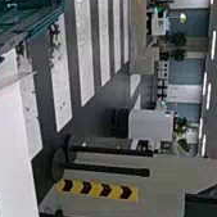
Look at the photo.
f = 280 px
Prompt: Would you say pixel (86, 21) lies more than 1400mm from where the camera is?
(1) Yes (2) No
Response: 1

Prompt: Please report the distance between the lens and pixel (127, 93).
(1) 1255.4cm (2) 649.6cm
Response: 2

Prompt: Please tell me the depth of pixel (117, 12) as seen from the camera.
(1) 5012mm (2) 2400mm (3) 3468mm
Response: 1

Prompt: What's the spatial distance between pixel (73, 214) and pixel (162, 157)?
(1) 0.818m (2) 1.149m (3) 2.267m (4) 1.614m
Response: 2

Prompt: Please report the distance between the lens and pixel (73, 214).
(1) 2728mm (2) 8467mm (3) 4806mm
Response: 1

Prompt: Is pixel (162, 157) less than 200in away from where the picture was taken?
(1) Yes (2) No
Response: 1

